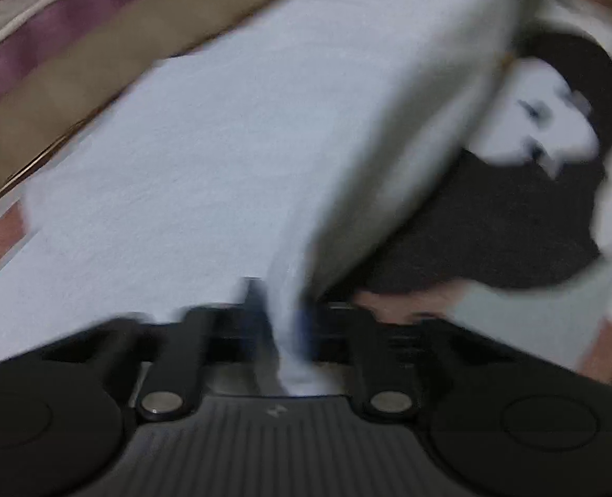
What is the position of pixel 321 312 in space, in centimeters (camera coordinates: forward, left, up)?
(10.9, -0.4, -1.8)

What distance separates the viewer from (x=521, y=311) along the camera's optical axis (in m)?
0.156

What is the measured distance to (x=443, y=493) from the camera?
0.046m

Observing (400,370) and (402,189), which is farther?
(402,189)

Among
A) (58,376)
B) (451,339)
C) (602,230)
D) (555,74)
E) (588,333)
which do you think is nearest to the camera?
(58,376)

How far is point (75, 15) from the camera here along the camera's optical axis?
0.275m

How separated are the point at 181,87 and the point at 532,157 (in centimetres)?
28.2

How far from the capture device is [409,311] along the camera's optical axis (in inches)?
6.65

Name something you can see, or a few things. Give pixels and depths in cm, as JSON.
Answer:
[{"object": "patterned bedsheet", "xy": [526, 314], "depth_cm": 15.4}]

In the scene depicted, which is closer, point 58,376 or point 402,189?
point 58,376

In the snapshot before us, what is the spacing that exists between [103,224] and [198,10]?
27.6 centimetres

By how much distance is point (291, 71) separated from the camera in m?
0.286

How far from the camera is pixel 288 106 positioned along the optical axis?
10.27 inches

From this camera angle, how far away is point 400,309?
0.171 meters

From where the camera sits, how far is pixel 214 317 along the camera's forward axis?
9.7 cm

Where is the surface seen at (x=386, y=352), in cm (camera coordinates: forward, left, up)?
(8.2, -1.8, -2.3)

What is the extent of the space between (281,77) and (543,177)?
204mm

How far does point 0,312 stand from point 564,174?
38.7 centimetres
